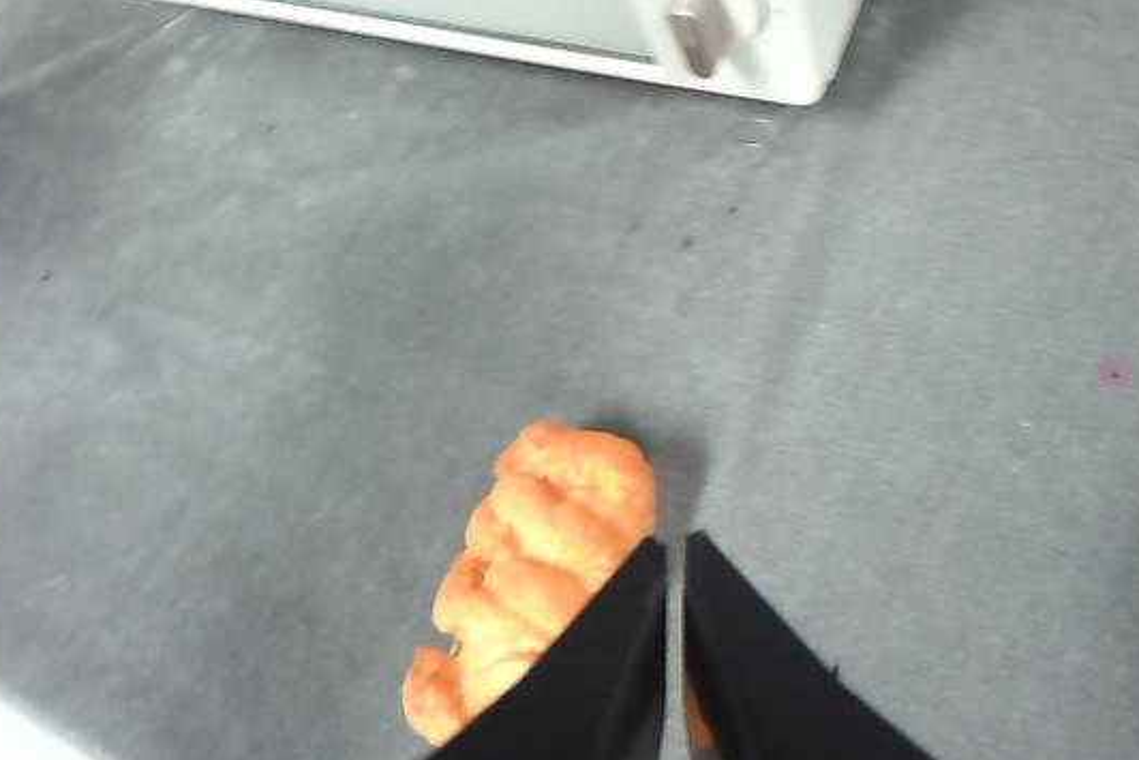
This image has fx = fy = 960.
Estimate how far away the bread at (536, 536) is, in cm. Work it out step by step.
Physical span ≈ 10.1 cm
Edge pixels: (402, 684), (627, 437)
Span in the image = √((627 − 402)² + (684 − 437)²) = 334 px
Distance = focal length × physical span / span in the image = 960 × 10.1 / 334 = 29.0 cm
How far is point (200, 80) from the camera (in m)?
0.472
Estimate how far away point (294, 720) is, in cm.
33.2
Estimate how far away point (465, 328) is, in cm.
38.0
